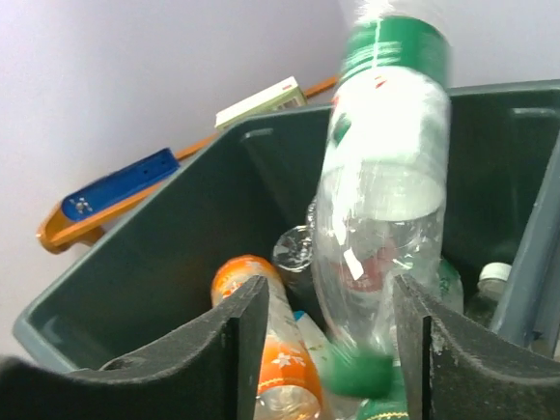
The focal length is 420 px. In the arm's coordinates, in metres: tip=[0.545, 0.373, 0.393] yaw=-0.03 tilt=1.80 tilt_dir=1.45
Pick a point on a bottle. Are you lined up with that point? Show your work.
Bottle: pixel (289, 391)
Spot straight below the gripper: (362, 340)
Offset right in the picture ≈ -0.067 m
Offset up in the picture ≈ 0.032 m, ignoring height (the point only appears below the landing spot because of the viewpoint)
Picture right, in the arm's axes = (cos(yaw), sin(yaw)) = (cos(-0.03), sin(-0.03)) = (1.000, -0.030)
Picture up, in the arm's axes = (-sin(yaw), cos(yaw)) = (0.030, 1.000)
Move = offset right * picture right + offset up * picture up = -0.067 * (1.000, -0.030) + 0.032 * (0.030, 1.000) = (-0.066, 0.034) m
Goal = tip + move = (0.545, 0.373) + (-0.066, 0.034) = (0.479, 0.407) m
Distance to move = sqrt((-0.066)^2 + 0.034^2) = 0.074 m
Lined up (within 0.02 m)? 0.074 >= 0.02, so no
